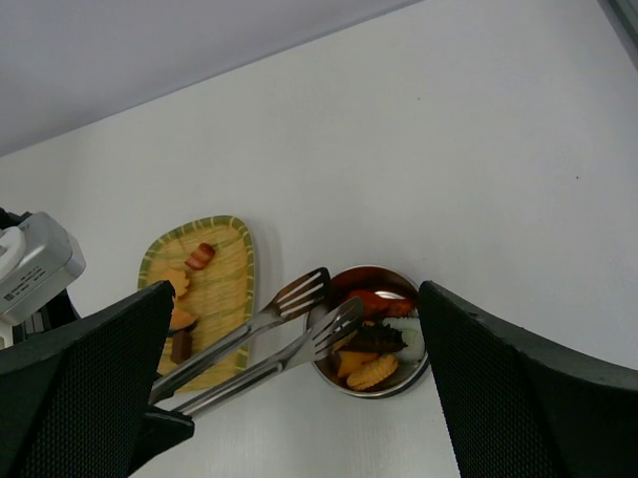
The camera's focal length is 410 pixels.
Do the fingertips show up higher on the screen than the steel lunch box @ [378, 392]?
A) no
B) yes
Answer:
B
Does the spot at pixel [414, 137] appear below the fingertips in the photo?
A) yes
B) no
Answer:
B
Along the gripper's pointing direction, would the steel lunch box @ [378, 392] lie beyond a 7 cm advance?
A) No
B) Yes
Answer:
A
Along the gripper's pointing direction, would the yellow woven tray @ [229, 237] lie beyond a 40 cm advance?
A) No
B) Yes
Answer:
A
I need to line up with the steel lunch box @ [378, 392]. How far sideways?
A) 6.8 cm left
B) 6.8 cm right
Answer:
B
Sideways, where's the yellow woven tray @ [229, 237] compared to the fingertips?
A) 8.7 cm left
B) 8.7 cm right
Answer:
A
